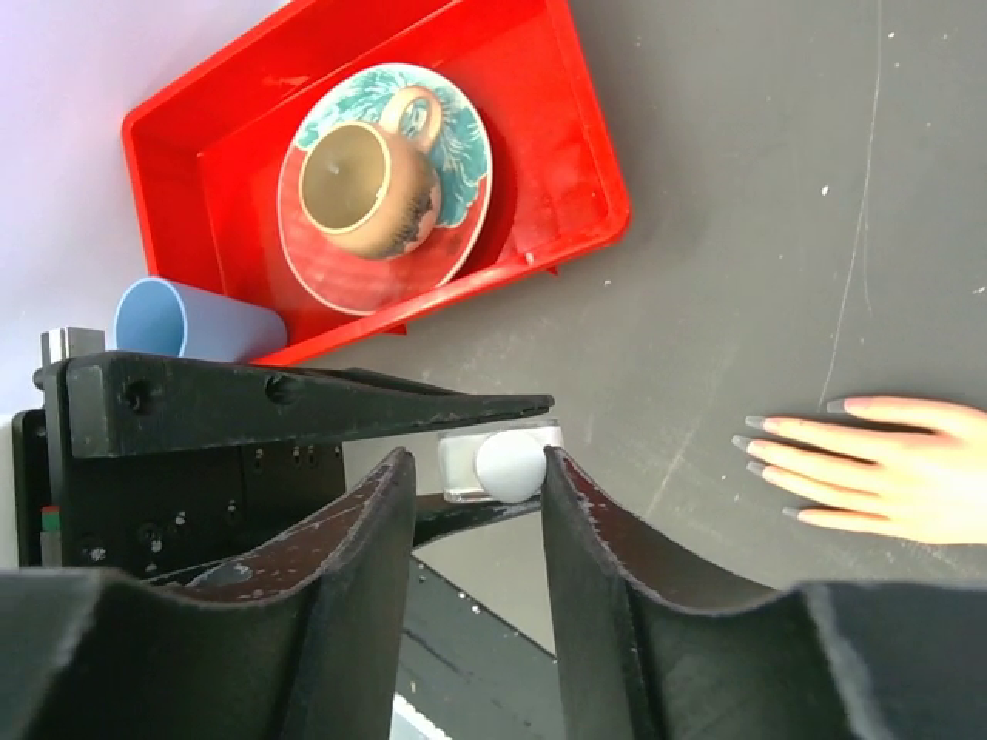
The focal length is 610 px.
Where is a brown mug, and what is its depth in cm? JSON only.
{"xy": [386, 188], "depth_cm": 42.8}
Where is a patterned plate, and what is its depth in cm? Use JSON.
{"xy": [350, 284], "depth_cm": 53.8}
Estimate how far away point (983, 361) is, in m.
0.38
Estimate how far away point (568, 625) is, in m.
0.10
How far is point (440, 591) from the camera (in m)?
0.52
